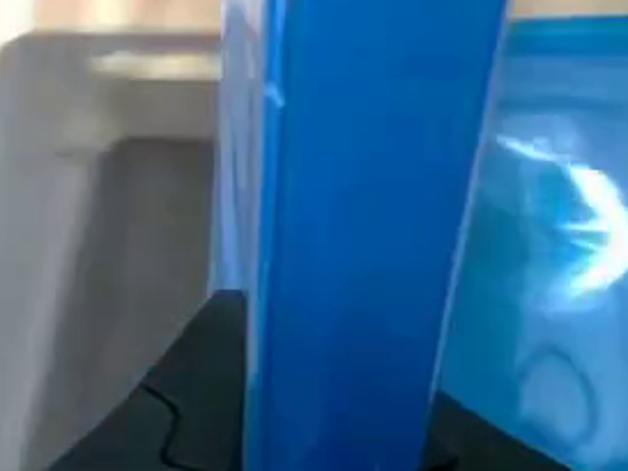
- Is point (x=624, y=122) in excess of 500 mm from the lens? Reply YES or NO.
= NO.
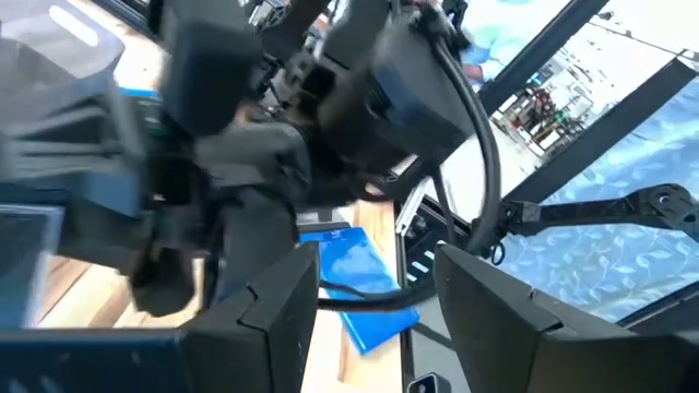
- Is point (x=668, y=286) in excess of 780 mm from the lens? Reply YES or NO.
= YES.
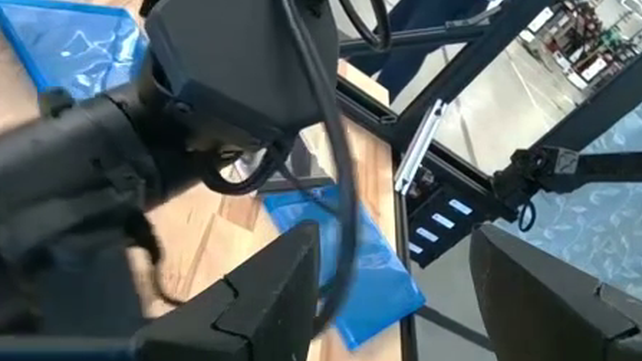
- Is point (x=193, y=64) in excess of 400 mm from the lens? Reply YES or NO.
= NO.
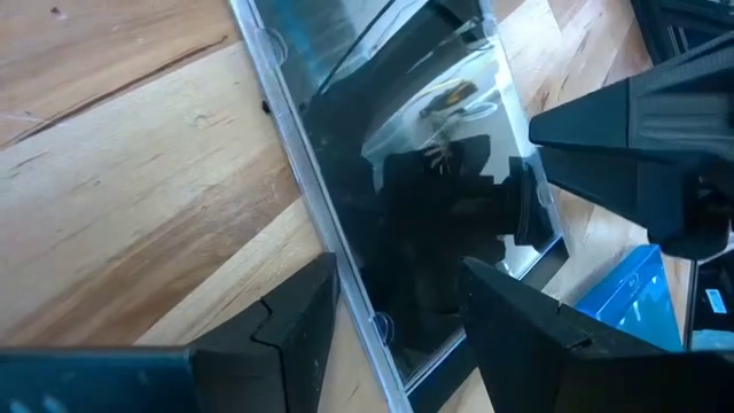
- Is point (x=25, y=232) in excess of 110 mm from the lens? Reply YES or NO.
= NO.
